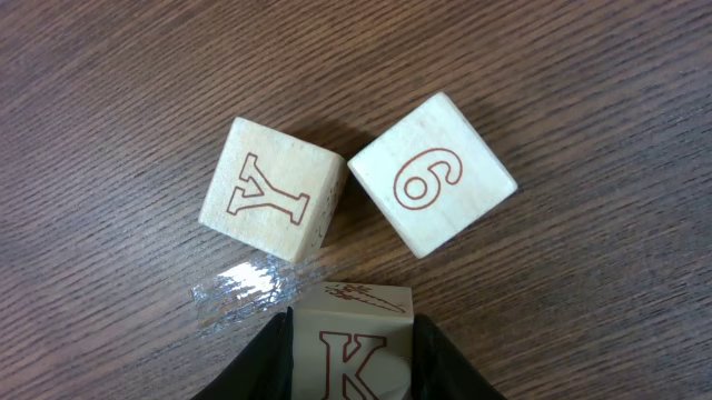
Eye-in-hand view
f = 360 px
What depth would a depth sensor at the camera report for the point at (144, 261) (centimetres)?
12.9 cm
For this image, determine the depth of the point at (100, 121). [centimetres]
13.2 cm
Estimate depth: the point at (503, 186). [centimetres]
8.5 cm
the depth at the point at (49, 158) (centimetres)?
13.5 cm
